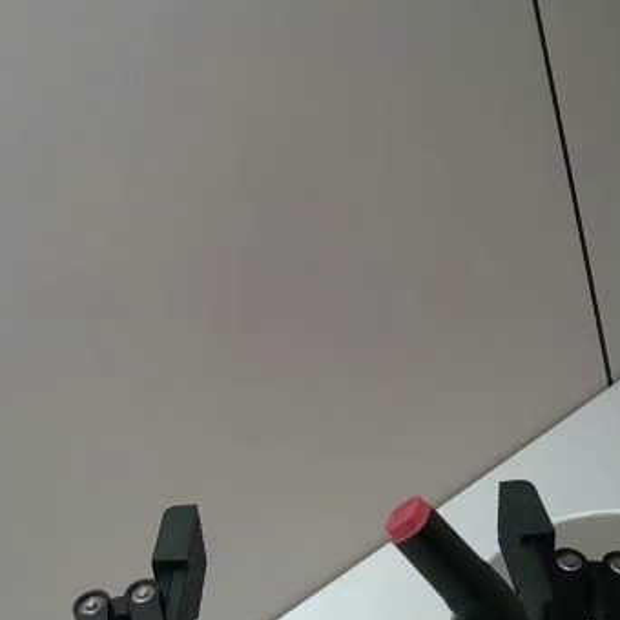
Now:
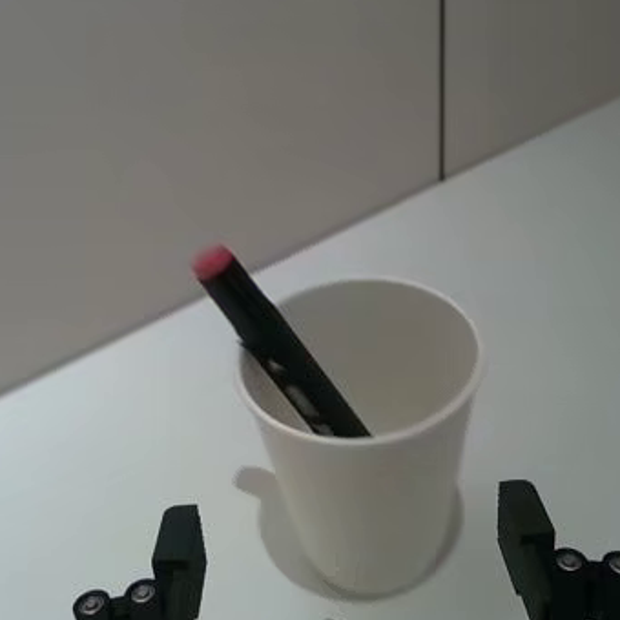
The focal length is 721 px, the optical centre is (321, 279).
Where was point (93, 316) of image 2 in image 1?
[255, 591]
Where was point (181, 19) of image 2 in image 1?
[318, 260]
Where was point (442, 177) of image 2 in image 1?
[609, 382]
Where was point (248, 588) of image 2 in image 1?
out of view
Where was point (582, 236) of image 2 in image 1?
out of view
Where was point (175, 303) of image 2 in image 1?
[342, 565]
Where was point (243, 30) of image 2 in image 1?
[379, 261]
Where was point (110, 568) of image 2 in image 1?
out of view
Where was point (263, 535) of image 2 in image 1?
out of view
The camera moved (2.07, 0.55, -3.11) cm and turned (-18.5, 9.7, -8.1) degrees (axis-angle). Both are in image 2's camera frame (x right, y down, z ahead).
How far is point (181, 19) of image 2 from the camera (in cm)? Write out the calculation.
Same point in image 1: (318, 260)
Lens distortion: small
With the camera's turn undone = (318, 260) rotated by (18.5, -9.7, 8.1) degrees = (210, 5)
Shift in x = 210 − 181 = 29 px
Pixels from centre = 210 − 321 = -111 px
Depth = (focal length × move right − pixels from centre × move ahead) ÷ shift = (721 × 2.07 − (-111) × (-3.11)) ÷ 29 = (1492.47 − 345.21) ÷ 29 = 1147.26 ÷ 29 = 39.6 cm
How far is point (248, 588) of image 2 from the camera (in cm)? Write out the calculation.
Same point in image 1: out of view, so can't triangulate
Estimated depth ≈ 30.5 cm
